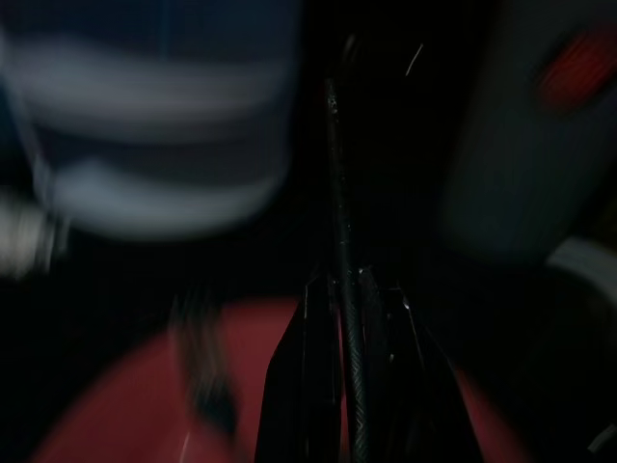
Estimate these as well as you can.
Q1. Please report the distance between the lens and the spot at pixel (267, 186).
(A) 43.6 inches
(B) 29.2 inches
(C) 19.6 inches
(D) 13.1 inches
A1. (D)

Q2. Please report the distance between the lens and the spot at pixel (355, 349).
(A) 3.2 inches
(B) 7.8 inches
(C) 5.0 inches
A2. (A)

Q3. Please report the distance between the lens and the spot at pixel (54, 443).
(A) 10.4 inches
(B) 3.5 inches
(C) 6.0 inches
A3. (C)

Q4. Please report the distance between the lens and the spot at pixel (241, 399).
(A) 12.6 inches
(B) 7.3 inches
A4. (B)

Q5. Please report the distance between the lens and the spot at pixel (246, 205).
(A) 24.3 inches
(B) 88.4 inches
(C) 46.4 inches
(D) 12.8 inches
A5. (D)

